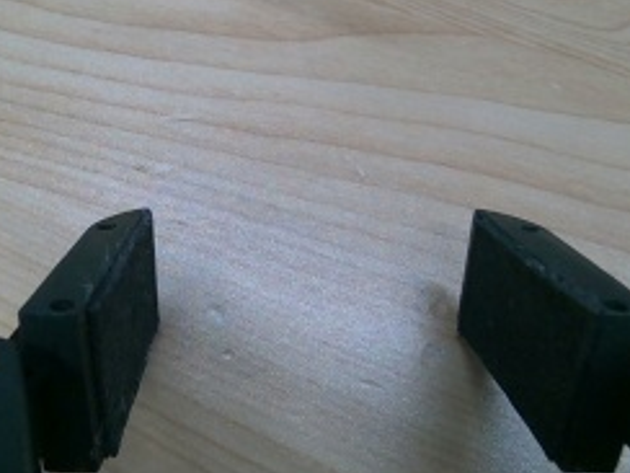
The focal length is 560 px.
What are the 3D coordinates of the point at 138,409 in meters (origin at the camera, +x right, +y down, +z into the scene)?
(-0.032, 0.032, 0.100)

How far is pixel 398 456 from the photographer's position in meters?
0.100

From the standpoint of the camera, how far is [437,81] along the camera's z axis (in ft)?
0.473

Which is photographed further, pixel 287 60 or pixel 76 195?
pixel 287 60

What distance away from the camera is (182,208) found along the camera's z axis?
0.121 m

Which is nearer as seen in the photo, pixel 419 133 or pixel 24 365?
pixel 24 365

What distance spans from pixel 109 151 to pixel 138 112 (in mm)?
13

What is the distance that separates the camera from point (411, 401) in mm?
105

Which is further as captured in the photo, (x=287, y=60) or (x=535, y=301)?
(x=287, y=60)

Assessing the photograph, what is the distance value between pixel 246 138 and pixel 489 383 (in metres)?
0.074

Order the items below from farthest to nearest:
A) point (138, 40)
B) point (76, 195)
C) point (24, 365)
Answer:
point (138, 40), point (76, 195), point (24, 365)

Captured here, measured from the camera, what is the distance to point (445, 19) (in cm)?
15.5

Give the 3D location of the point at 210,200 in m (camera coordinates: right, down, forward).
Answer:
(-0.023, -0.008, 0.122)

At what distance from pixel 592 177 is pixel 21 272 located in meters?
0.127

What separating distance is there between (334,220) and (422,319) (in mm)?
27

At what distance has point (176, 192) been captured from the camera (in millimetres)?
123

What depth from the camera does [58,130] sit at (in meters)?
0.128

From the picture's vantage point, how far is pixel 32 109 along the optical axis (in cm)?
13.0

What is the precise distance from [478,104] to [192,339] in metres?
0.089

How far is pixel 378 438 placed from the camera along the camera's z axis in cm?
10.1

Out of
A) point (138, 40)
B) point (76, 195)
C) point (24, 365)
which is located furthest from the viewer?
point (138, 40)

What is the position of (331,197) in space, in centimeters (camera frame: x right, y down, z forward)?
(0.3, -0.9, 12.5)

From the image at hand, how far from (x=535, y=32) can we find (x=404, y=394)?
0.349ft
